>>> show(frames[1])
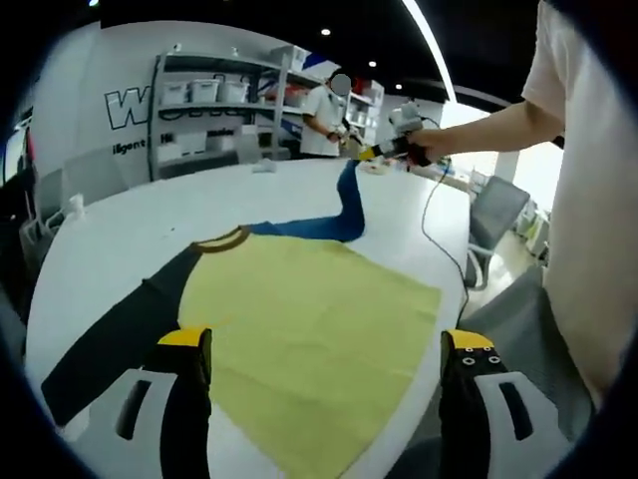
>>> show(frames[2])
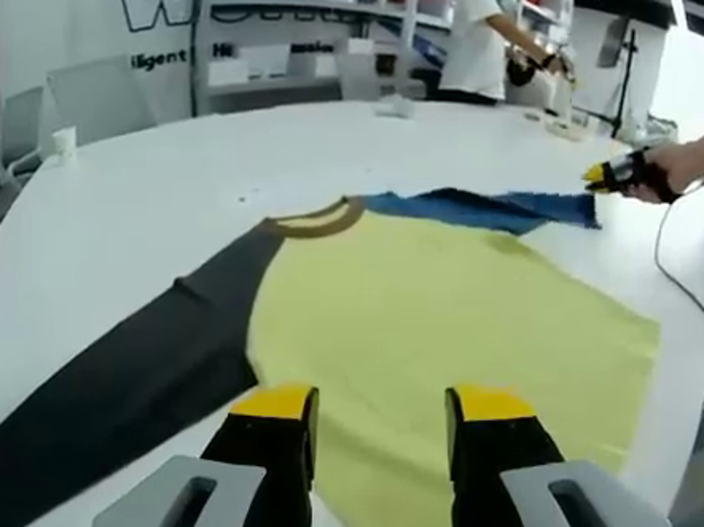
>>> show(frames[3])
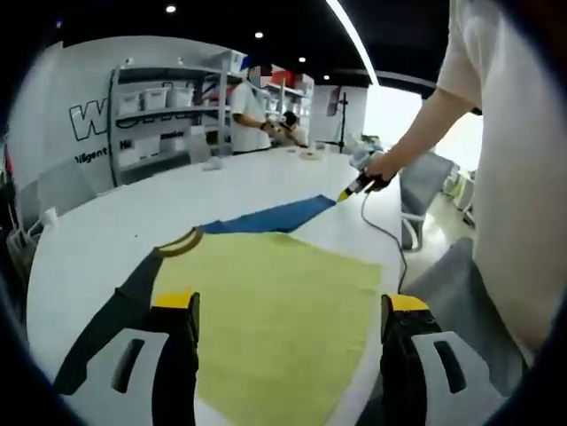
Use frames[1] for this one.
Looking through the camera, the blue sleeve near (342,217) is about 54.9 centimeters away.
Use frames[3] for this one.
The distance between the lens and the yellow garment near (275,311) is 25.9 centimeters.
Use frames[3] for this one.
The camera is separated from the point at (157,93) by 134.7 centimeters.
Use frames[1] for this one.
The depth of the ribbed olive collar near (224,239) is 40.9 centimeters.
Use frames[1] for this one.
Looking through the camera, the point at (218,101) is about 168.3 centimeters away.
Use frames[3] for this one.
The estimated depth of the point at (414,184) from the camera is 97.1 centimeters.
